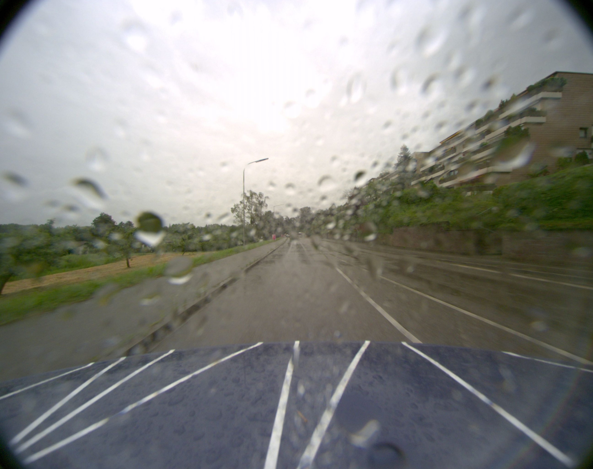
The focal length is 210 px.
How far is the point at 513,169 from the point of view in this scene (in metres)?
23.7

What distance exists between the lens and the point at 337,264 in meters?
10.9

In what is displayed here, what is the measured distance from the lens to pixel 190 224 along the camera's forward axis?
47.6 metres

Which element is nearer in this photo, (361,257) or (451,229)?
(361,257)

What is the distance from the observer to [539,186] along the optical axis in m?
8.93

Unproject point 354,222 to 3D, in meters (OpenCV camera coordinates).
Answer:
(10.51, -2.69, 38.57)

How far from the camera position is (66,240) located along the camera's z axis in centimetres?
1390

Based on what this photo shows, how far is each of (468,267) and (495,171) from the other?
882 inches

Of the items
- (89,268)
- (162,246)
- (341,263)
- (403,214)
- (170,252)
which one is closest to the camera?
(341,263)

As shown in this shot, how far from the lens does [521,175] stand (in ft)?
78.0

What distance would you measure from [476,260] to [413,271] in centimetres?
708

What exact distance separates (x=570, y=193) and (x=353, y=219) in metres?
31.4

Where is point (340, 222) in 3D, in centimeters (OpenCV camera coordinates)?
(1050, -360, 5130)

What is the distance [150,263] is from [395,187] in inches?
2028

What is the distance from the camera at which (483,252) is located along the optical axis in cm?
1186

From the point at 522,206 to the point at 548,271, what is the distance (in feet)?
11.6

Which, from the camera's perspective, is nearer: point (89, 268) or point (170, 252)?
point (89, 268)

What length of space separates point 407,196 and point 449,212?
6.18m

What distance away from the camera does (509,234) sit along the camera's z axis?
9.96 meters

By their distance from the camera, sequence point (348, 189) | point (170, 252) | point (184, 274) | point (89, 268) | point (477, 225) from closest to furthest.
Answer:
point (184, 274)
point (477, 225)
point (89, 268)
point (348, 189)
point (170, 252)

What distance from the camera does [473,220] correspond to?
15.0m

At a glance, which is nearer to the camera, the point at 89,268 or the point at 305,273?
the point at 305,273

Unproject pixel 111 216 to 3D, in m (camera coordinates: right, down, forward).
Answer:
(-59.28, -6.30, 66.28)
